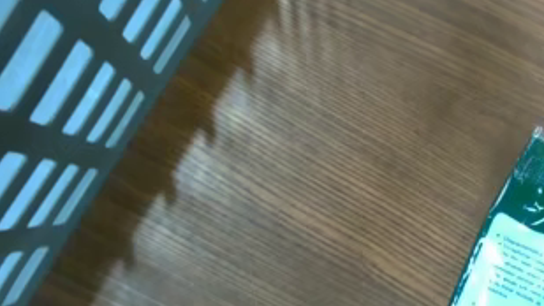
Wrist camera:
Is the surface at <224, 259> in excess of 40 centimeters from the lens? no
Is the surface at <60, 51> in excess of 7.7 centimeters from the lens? yes
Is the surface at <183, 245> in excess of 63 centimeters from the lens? no
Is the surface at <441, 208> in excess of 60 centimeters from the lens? no
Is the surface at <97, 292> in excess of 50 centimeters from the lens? no
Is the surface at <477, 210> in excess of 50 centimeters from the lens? no
